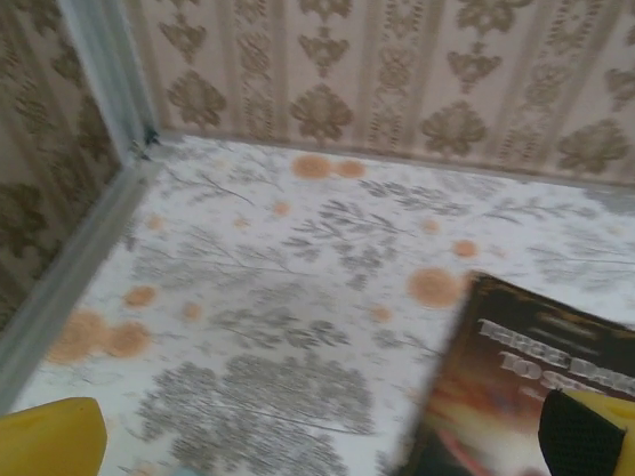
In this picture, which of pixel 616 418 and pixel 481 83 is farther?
pixel 481 83

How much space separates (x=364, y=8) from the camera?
400 mm

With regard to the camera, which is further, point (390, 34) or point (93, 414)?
point (390, 34)

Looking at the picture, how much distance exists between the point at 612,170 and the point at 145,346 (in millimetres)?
486

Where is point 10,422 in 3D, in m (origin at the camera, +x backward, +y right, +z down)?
(-0.077, -0.055, 0.033)

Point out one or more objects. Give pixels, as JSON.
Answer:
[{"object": "dark brown book", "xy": [540, 400]}]

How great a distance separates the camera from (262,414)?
0.292 metres

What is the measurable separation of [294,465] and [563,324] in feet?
0.731

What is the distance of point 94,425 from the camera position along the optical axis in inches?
3.50

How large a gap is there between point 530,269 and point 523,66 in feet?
0.615

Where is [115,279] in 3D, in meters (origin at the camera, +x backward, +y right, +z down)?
(-0.364, -0.166, 0.034)

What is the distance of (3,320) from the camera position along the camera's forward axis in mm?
378

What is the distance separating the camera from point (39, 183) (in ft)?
1.321

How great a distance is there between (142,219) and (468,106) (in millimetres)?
336

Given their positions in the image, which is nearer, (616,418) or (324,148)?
(616,418)

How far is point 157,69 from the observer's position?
480 millimetres

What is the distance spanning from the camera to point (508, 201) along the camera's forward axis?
43.6cm

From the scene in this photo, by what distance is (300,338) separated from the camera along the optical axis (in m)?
0.331
